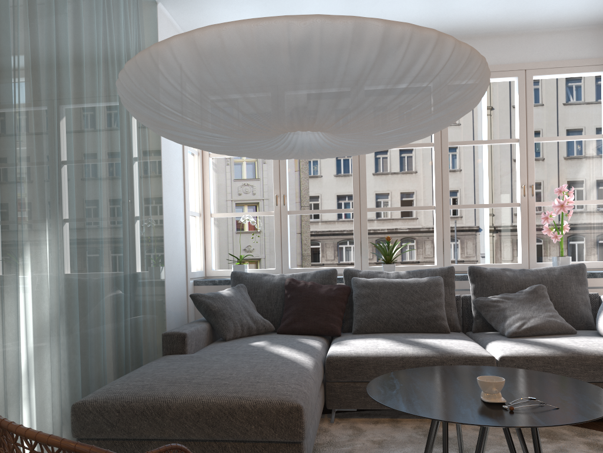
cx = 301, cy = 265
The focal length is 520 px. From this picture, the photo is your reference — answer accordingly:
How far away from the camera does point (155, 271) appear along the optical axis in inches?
139

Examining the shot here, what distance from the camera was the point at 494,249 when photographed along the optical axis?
51585 millimetres

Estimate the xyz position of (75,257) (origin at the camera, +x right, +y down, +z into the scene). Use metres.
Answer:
(-1.10, -0.04, 2.54)

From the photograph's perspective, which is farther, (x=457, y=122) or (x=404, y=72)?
(x=457, y=122)

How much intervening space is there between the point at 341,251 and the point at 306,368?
58.2 m

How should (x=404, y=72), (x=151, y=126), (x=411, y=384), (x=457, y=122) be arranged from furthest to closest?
(x=457, y=122) > (x=151, y=126) > (x=411, y=384) > (x=404, y=72)

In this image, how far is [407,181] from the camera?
5768cm

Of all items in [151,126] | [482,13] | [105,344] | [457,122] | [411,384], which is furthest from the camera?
[457,122]

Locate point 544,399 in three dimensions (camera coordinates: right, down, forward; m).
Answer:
(0.82, 0.45, 1.76)

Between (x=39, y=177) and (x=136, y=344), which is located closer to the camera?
(x=39, y=177)

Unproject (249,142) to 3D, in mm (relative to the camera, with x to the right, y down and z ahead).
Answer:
(-214, -505, 2138)

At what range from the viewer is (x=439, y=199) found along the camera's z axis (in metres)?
4.38

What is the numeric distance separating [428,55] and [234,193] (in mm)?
62668

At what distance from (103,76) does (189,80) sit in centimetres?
151

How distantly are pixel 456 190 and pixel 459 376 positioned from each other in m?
56.3

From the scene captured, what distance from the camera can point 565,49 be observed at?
4256 mm

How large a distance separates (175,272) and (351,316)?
4.42ft

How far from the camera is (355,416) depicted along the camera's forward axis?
314 centimetres

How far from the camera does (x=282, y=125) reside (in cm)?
188

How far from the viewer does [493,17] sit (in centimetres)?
403

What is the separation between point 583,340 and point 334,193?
192 ft

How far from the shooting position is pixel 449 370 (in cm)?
223
